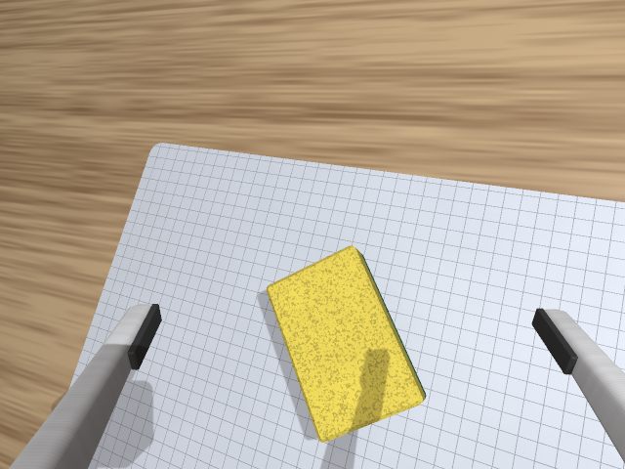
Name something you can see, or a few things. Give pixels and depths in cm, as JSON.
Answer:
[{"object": "sponge", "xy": [344, 345], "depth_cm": 23.2}]

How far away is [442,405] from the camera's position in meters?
0.232

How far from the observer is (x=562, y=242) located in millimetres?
233

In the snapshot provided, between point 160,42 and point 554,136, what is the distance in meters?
0.313

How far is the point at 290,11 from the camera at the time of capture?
0.333m

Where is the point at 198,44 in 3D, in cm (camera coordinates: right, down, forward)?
(-9.3, -15.5, 35.6)

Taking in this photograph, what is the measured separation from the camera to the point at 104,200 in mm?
347

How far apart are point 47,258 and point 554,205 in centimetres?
36.7

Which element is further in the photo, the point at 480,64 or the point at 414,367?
the point at 480,64

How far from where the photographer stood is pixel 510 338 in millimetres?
229

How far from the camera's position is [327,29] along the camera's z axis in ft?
1.042

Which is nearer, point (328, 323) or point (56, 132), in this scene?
point (328, 323)

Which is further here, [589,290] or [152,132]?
[152,132]

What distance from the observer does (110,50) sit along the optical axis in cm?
38.8

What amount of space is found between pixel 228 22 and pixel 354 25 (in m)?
0.109

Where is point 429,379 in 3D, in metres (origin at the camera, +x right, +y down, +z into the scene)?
(0.064, 0.079, 0.237)

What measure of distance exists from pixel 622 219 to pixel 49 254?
39.6 centimetres

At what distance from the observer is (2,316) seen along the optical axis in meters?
0.352
